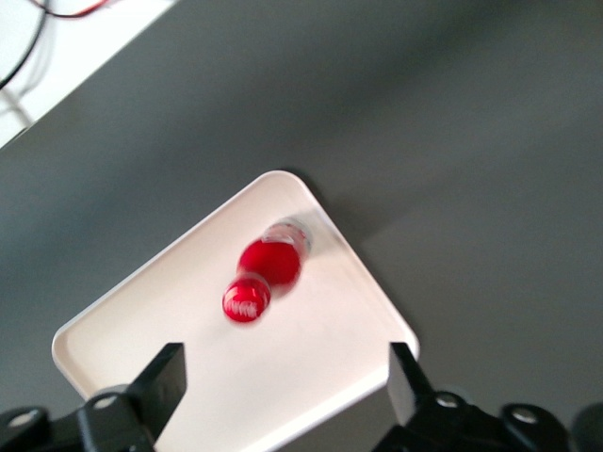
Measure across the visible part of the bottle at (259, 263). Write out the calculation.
Real size ≈ 4.5 cm
Edges: (246, 248), (285, 292)
Apparent size = √((285 − 246)² + (292 − 248)²) = 59 px
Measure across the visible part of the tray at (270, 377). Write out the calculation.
Real size ≈ 26.4 cm
Edges: (162, 250), (301, 433)
Apparent size = √((301 − 162)² + (433 − 250)²) = 230 px
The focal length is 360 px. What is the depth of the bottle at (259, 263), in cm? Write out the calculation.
Distance from the camera = focal length × real size ÷ apparent size = 360 × 4.5 ÷ 59 = 27.5 cm
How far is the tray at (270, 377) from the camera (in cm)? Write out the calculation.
Distance from the camera = focal length × real size ÷ apparent size = 360 × 26.4 ÷ 230 = 41.3 cm
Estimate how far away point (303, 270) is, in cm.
38.9
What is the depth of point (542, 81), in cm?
34.6
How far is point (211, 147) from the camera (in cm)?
37.6
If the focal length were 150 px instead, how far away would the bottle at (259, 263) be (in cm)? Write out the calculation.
Distance from the camera = focal length × real size ÷ apparent size = 150 × 4.5 ÷ 59 = 11.4 cm
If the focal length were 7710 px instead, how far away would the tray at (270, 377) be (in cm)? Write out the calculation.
Distance from the camera = focal length × real size ÷ apparent size = 7710 × 26.4 ÷ 230 = 885.0 cm
